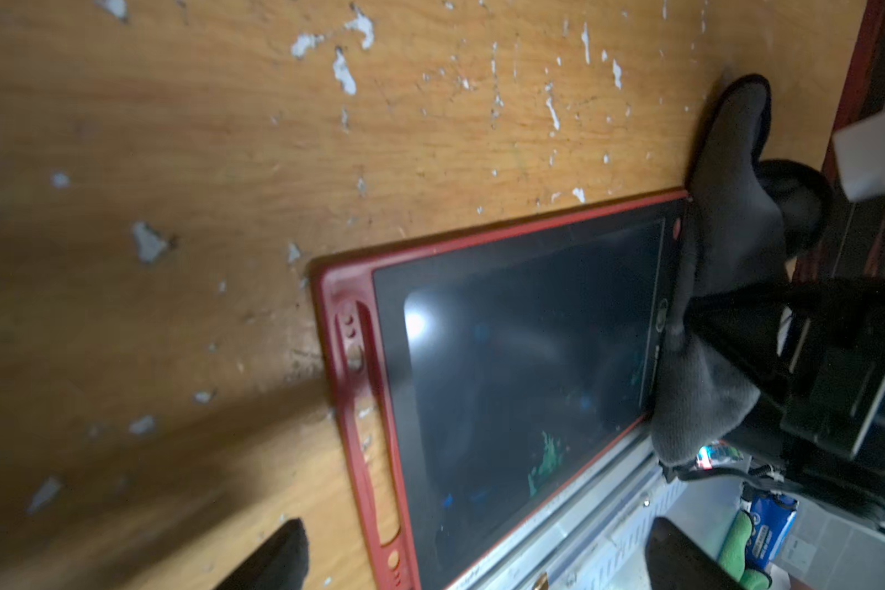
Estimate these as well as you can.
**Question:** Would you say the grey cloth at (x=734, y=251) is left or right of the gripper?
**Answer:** right

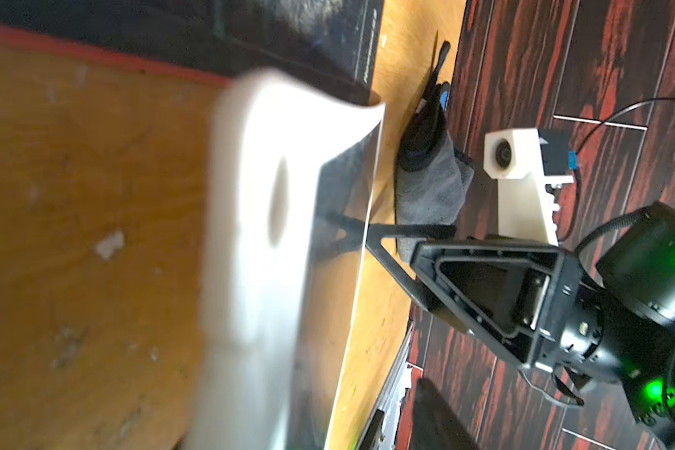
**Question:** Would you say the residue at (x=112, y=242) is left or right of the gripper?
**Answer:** left

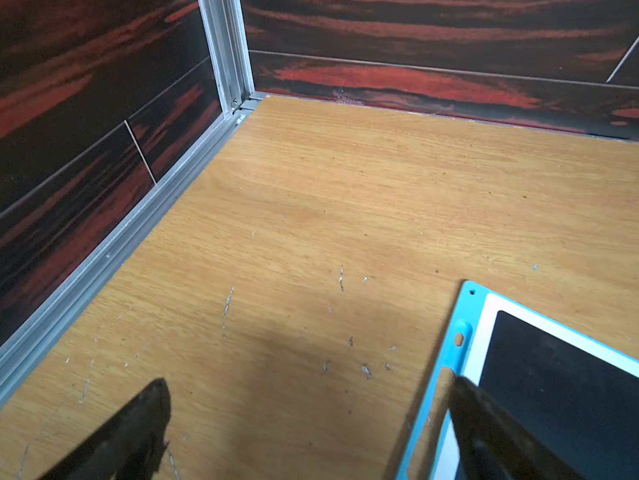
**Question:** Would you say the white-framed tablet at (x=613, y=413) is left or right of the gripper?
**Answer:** right

